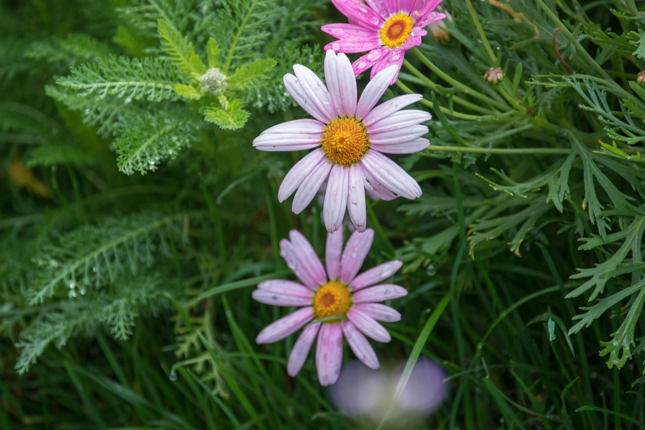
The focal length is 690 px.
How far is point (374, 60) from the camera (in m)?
0.23
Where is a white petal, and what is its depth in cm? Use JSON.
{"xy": [335, 198], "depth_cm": 21.8}
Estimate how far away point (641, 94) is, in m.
0.22
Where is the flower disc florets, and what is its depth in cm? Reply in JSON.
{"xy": [345, 140], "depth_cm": 21.9}
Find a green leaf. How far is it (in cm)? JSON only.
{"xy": [180, 51], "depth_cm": 24.5}
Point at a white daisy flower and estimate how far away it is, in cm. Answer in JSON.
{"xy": [347, 141], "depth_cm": 21.9}
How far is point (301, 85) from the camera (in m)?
0.22
